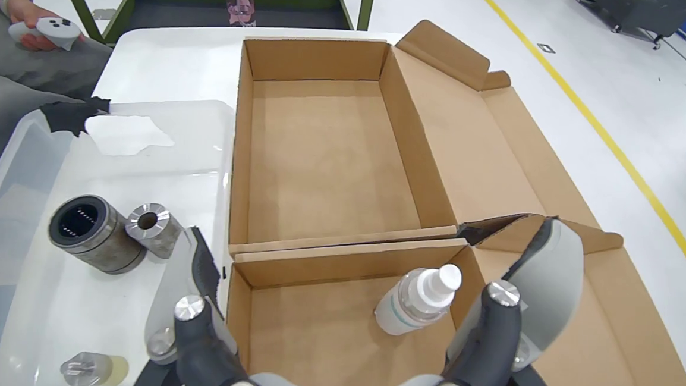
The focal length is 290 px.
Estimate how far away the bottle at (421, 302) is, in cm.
20.0
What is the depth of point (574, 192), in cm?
41.6
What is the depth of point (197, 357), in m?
0.07
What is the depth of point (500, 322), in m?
0.08
